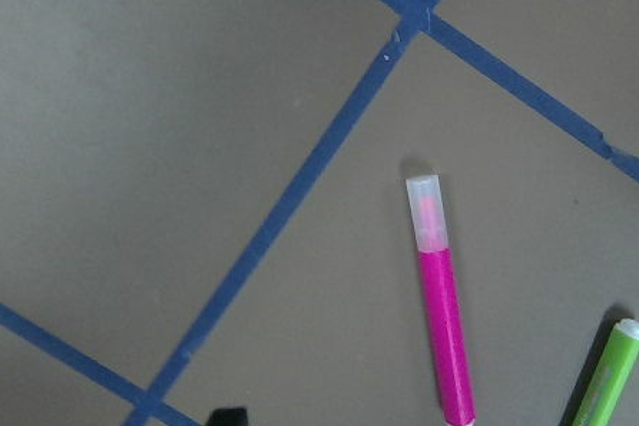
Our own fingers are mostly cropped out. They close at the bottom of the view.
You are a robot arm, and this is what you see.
- fingertip distance (the pink pen): 17 cm
